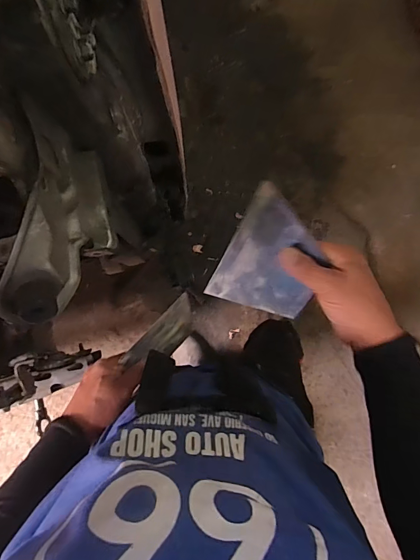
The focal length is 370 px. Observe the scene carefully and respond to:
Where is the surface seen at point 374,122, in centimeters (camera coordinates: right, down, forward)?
(63.0, -60.4, 140.4)

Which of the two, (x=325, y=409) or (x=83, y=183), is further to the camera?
(x=325, y=409)

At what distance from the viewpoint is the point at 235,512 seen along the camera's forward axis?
0.725 ft

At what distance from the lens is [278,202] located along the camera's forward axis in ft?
1.176

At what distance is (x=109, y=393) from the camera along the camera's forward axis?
43.8 centimetres

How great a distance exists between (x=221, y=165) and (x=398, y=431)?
1.125m

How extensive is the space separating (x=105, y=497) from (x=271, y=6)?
1.706 meters

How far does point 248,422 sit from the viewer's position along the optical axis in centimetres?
31.9

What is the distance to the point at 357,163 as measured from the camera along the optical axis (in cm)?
139.9

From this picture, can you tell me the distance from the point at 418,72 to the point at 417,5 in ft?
0.817

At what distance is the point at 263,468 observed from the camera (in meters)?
0.282

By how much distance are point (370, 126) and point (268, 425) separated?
141.0 centimetres

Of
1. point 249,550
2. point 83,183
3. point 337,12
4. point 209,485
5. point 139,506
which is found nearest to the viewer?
point 249,550

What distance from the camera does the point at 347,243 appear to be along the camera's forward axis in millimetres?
1324

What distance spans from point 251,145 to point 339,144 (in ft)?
1.291

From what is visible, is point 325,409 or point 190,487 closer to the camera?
point 190,487

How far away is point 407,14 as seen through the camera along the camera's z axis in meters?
1.385

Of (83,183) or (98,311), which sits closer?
(83,183)

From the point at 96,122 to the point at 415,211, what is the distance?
135.0cm

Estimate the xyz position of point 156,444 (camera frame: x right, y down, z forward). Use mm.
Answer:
(-42, 128, 291)

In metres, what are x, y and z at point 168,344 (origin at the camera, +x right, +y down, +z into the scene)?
(-0.058, 0.091, 0.525)

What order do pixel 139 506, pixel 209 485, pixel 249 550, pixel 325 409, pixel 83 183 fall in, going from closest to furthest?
pixel 249 550, pixel 139 506, pixel 209 485, pixel 83 183, pixel 325 409

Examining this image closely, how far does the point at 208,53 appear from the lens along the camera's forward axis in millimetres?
1360
